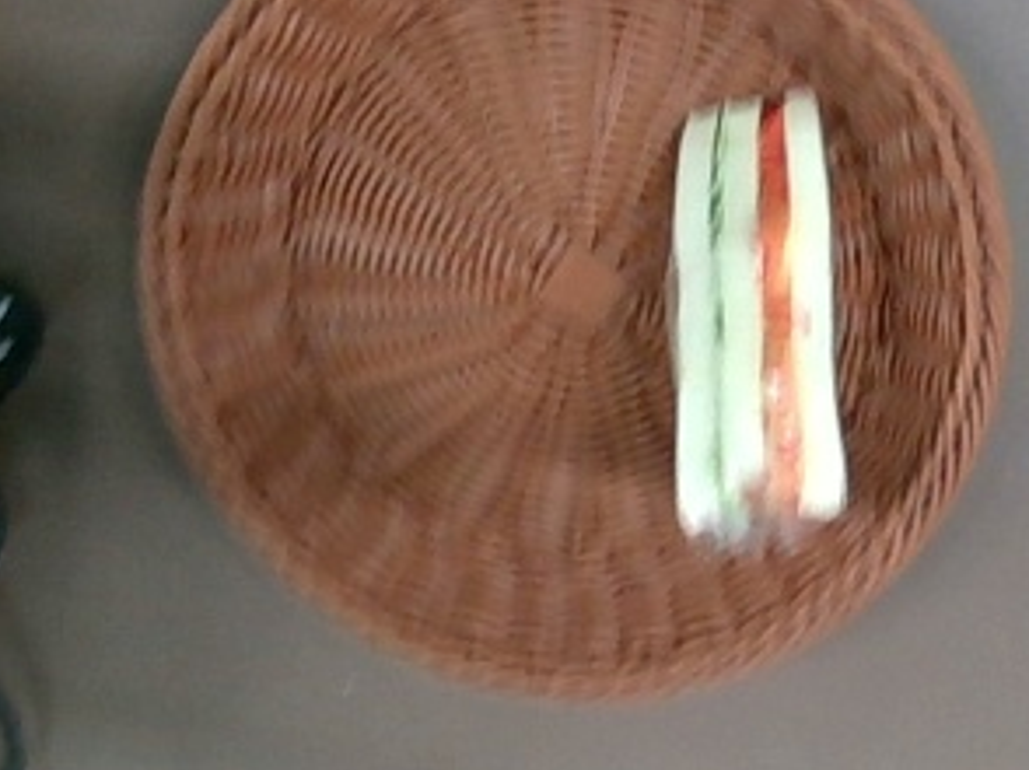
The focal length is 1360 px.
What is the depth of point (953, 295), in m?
0.461
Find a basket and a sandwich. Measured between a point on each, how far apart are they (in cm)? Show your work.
Basket: pixel (414, 267), depth ≈ 48.9 cm
Sandwich: pixel (761, 320), depth ≈ 41.6 cm
Gap across the image ≈ 12.5 cm
Depth gap = 48.9 - 41.6 = 7.3 cm
Total distance = √(gap across the image² + depth gap²) = √(12.5² + 7.3²) = 14.5 cm
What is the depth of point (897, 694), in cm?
56.7
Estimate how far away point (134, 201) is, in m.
0.497
